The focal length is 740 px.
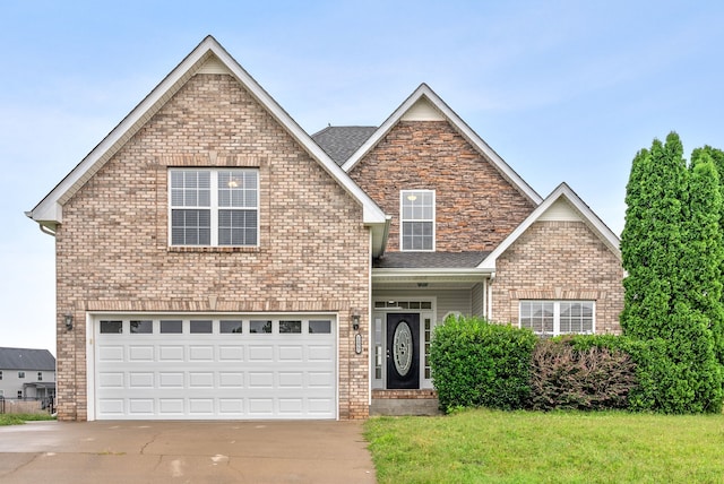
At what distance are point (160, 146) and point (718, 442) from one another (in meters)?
11.2

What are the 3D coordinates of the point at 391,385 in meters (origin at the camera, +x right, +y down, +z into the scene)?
(0.80, 3.80, 19.58)

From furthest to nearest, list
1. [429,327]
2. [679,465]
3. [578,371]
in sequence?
[429,327]
[578,371]
[679,465]

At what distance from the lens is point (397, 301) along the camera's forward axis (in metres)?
19.5

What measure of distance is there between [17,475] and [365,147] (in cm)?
1291

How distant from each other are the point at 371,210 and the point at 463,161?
6094mm

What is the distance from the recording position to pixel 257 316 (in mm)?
14961

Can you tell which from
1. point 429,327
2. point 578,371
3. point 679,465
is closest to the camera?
point 679,465

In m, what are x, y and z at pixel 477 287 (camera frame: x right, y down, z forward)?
(2.92, 1.15, 18.58)

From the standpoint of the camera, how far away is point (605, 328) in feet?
57.3

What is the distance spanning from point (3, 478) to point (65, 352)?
241 inches

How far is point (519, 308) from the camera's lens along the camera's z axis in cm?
1758

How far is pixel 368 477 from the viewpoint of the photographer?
8766 mm

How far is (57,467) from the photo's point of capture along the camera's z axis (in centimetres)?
929

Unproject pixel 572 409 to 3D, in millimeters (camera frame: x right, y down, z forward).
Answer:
(4108, 3271, 14367)

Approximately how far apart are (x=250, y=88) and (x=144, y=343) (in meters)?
5.54

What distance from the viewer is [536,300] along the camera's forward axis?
17609mm

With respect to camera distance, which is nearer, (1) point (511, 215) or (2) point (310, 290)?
(2) point (310, 290)

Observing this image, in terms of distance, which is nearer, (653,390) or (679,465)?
(679,465)

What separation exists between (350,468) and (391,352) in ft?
34.0

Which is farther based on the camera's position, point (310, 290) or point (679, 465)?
point (310, 290)

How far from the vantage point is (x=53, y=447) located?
35.3 ft

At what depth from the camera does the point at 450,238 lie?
1966 centimetres
